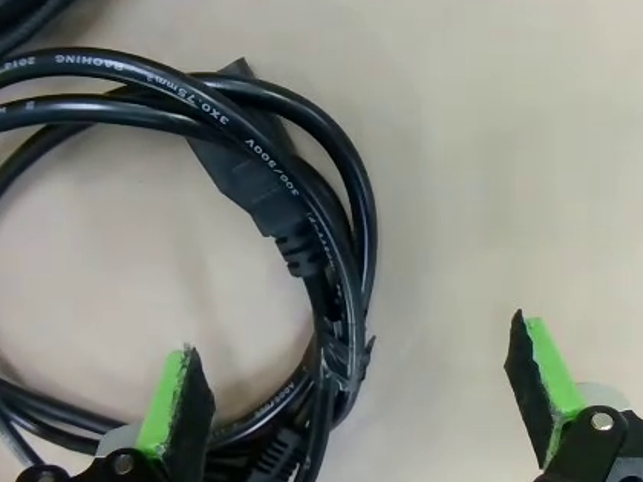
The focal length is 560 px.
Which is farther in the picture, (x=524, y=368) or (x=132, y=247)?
(x=132, y=247)

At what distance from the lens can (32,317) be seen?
16.9cm

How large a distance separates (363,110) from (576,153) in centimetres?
6.7

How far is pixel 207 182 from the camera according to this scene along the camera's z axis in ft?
0.505

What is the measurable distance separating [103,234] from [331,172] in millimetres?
71

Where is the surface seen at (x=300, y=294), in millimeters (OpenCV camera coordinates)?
(-6, 16, 168)

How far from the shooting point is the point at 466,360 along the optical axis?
0.597 feet

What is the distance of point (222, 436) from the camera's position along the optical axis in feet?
0.582

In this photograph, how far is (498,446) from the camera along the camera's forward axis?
20.0 cm

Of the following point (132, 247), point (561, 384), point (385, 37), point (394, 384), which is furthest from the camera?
point (394, 384)

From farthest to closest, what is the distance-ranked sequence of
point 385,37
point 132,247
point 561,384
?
point 132,247 > point 385,37 > point 561,384

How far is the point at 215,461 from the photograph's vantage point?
0.179 meters

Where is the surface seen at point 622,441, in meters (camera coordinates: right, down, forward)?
(0.054, 0.038, 0.087)

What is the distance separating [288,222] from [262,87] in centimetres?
3.4

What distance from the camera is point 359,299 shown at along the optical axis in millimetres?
151

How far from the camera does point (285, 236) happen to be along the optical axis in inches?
5.66

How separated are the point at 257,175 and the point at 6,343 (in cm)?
11.7

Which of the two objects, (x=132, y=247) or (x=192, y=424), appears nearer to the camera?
(x=192, y=424)

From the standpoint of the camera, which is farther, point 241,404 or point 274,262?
point 241,404

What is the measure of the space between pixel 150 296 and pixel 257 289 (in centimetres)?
3.4

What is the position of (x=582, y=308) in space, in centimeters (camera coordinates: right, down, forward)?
(9.0, 2.4, 17.7)

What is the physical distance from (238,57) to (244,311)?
76 mm

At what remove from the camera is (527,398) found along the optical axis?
122mm
